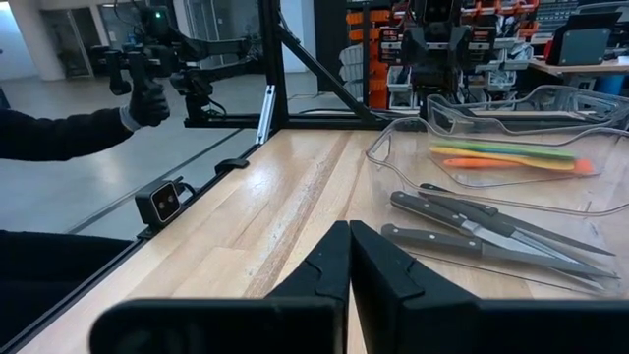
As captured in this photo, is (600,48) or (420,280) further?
(600,48)

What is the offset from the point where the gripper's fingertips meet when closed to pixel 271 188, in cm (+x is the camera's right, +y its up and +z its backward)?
(-7.3, 0.4, -33.8)

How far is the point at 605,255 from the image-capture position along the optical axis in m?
0.30

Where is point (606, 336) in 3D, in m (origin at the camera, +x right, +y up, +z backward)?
(0.032, -0.017, -0.035)

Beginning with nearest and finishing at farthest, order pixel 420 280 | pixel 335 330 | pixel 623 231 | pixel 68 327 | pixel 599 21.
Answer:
pixel 335 330
pixel 420 280
pixel 68 327
pixel 623 231
pixel 599 21

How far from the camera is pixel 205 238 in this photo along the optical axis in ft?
1.15

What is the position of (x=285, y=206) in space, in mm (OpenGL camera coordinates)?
(-38, -36, -400)

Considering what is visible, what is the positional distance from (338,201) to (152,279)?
8.73 inches

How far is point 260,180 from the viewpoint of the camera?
47.4 cm

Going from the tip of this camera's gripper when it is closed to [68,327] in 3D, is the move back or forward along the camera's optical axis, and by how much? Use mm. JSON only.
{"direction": "forward", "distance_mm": 146}

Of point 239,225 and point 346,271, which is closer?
point 346,271

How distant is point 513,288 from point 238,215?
29.4 centimetres

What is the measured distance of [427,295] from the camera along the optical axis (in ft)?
0.19

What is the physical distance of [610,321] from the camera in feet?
0.11

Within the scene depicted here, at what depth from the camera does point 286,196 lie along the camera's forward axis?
42.5cm

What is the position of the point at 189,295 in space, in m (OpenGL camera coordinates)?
(-0.112, -0.104, -0.279)

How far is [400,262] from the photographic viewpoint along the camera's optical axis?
7.3cm

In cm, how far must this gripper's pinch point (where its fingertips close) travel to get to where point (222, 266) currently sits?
23.6

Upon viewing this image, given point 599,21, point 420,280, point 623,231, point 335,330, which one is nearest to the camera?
point 335,330

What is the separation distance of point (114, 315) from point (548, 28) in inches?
105.87

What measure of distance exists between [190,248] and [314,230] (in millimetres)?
135

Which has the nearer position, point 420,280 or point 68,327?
point 420,280

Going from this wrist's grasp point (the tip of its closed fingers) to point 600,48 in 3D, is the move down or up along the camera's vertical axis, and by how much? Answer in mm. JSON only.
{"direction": "up", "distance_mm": 759}

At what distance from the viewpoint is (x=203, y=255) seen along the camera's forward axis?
1.070 ft

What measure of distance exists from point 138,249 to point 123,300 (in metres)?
0.07

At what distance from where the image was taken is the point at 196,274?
30.1 centimetres

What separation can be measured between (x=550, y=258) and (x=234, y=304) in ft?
1.17
